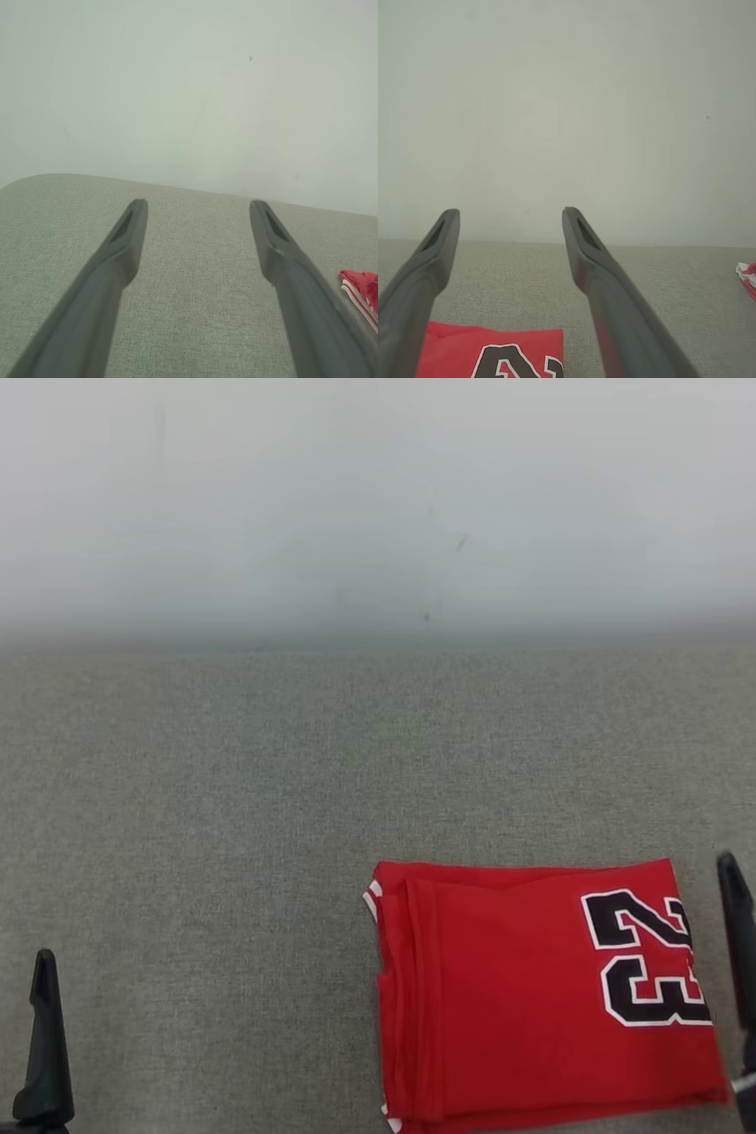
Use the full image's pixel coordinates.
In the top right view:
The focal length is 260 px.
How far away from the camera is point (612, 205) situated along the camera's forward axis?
0.631m

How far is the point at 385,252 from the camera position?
396 millimetres

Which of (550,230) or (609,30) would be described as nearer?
(609,30)

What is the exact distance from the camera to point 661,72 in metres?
0.559

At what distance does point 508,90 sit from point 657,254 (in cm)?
44.1

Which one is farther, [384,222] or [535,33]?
[384,222]

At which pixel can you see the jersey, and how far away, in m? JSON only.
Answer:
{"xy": [499, 351], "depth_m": 0.202}

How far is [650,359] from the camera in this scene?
5.4cm

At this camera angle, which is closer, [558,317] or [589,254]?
[589,254]

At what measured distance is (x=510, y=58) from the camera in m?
0.550

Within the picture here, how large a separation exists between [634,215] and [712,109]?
26.3 cm

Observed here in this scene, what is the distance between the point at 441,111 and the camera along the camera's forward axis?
1.889ft

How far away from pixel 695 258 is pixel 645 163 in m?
0.240

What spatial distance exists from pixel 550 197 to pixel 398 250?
0.350 meters

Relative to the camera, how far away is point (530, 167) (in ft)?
1.998

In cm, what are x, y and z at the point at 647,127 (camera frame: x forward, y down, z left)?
(58.6, -12.7, -16.3)

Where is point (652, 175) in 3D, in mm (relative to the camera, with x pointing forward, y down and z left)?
(612, -28, -185)

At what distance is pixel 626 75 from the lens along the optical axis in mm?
561
